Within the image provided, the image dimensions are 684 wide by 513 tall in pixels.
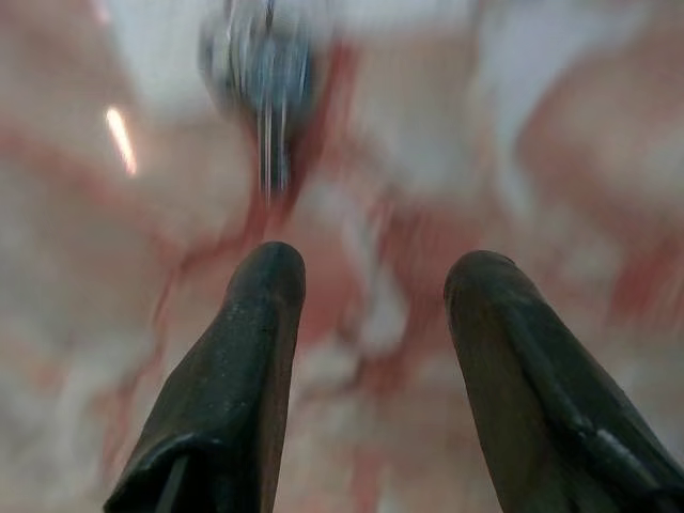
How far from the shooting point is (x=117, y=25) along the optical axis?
122 mm

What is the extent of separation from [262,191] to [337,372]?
8.5cm

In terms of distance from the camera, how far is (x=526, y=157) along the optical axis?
5.14 inches

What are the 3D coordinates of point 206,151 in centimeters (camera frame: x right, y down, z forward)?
(-4.7, -3.5, 13.9)

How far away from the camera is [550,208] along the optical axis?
0.14 meters

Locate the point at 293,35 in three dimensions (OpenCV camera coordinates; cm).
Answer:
(-1.6, -6.2, 11.8)

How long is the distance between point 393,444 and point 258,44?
0.579 feet

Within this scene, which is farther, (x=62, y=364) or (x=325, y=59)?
(x=62, y=364)

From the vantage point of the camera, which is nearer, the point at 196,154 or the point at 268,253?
the point at 268,253

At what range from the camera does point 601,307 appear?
155 millimetres

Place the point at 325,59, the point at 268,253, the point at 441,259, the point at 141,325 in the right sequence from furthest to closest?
the point at 141,325 → the point at 441,259 → the point at 325,59 → the point at 268,253

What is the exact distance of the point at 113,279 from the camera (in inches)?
6.73

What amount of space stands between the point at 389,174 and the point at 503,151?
3.5cm

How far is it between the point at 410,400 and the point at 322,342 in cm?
4.8

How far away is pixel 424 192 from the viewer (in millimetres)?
139

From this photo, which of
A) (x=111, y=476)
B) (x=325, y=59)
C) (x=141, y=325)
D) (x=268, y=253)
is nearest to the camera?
(x=268, y=253)

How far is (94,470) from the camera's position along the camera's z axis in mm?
244

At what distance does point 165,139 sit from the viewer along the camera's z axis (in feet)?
0.45

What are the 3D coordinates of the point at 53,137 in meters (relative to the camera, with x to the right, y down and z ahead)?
(-0.100, -0.041, 0.142)

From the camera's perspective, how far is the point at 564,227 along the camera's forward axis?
141mm

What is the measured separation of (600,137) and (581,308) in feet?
0.20

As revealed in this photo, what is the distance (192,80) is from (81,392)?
0.17m

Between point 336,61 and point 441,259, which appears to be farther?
point 441,259
